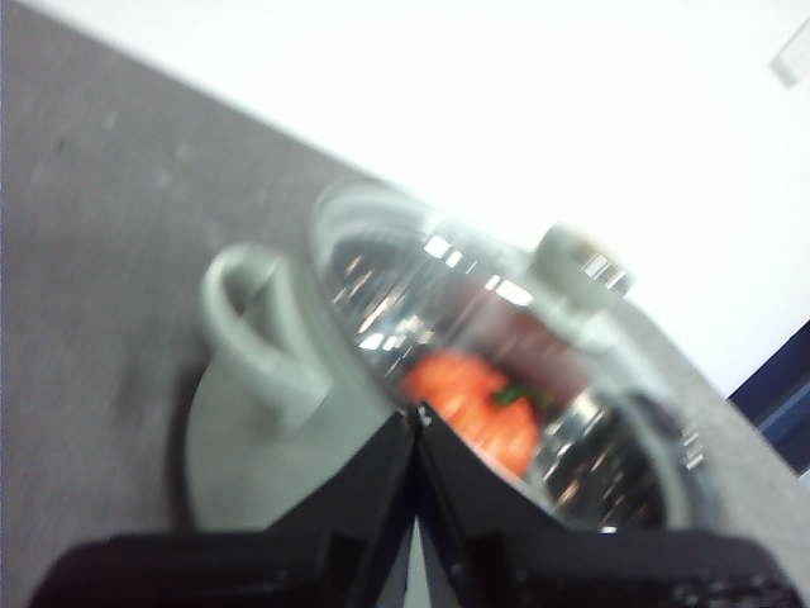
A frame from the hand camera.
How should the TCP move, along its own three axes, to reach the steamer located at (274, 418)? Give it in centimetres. It's 5.4 centimetres to the left, 4.6 centimetres down and 7.6 centimetres forward.
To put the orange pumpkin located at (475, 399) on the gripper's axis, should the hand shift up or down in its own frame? Go down.
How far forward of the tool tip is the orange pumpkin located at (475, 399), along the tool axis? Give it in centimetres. Estimated 14.0 centimetres.
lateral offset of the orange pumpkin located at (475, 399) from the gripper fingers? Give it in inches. Probably 1.2 inches to the right.
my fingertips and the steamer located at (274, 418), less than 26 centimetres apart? yes
